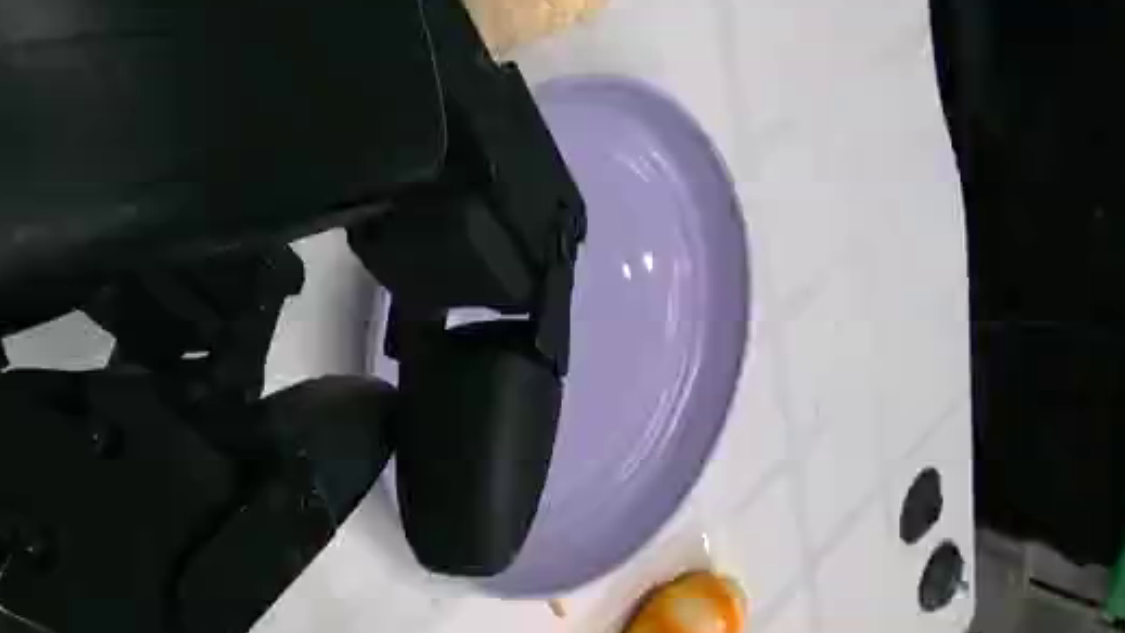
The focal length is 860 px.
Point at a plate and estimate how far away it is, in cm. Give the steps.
Location: (662, 287)
Endpoints: (598, 575), (656, 88)
Size in pixels = sqrt((656 - 598)^2 + (575 - 88)^2) = 490 px
Actual size: about 19.4 cm
Depth = focal length * actual size / size in pixels = 860 * 19.4 / 490 = 34.0 cm
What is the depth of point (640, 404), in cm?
37.5
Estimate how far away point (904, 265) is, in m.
0.51
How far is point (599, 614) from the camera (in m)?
0.40
